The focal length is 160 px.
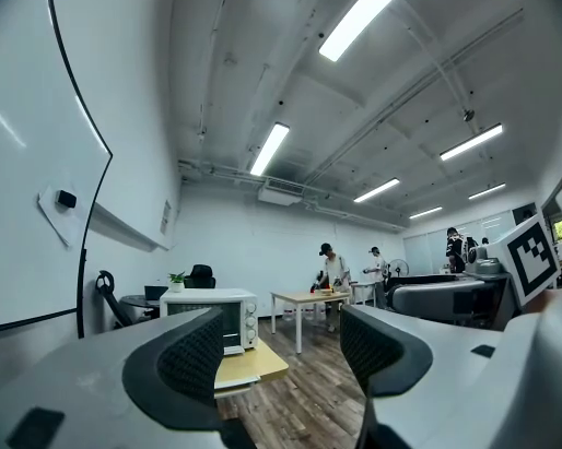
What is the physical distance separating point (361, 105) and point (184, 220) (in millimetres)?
3865

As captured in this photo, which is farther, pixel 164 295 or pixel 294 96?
pixel 294 96

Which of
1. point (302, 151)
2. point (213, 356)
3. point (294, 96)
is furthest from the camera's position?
point (302, 151)

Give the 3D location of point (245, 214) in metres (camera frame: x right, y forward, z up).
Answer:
(-0.838, 3.830, 0.234)

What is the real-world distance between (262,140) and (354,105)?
5.398 feet

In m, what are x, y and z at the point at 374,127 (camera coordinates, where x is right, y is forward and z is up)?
(1.535, 2.280, 1.617)

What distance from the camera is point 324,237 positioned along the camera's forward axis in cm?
457.3

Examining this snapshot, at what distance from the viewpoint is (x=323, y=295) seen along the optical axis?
2.29 meters

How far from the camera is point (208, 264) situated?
321.6 centimetres

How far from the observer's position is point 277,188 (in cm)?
351.2

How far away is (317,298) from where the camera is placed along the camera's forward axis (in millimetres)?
2085

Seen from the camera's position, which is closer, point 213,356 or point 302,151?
point 213,356

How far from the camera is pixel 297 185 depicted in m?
3.49

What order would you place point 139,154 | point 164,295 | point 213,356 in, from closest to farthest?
point 213,356 → point 164,295 → point 139,154

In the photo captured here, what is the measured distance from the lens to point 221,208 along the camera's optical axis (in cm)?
363.5

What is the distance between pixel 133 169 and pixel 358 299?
5.21 meters

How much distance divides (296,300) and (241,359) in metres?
1.56

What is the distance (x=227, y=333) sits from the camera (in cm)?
64.6

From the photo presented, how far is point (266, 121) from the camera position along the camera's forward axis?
2.42 metres

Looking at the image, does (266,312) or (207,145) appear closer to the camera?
(207,145)

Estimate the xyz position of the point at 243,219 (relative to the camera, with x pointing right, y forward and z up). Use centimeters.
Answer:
(-87.7, 377.4, 12.9)

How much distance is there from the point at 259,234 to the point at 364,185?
3324 mm

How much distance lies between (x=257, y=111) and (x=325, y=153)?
1639 mm
